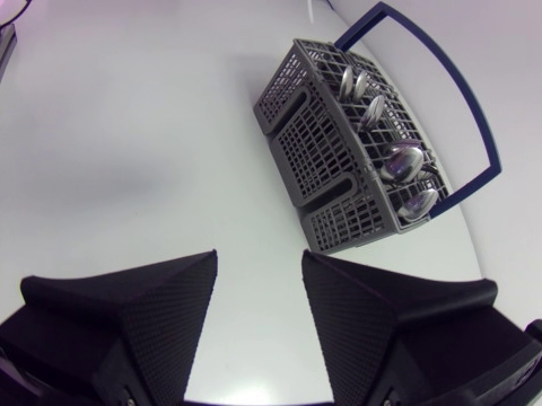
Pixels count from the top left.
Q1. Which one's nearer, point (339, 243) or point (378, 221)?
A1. point (378, 221)

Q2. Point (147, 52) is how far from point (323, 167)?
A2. around 28.5 centimeters

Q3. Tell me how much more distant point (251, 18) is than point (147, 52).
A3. around 14.7 centimeters

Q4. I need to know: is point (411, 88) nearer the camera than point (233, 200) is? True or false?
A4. false

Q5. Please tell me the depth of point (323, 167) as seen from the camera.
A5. around 24.7 centimeters

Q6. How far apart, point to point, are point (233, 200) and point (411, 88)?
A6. around 64.2 centimeters

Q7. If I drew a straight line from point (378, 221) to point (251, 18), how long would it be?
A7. around 47.3 centimeters

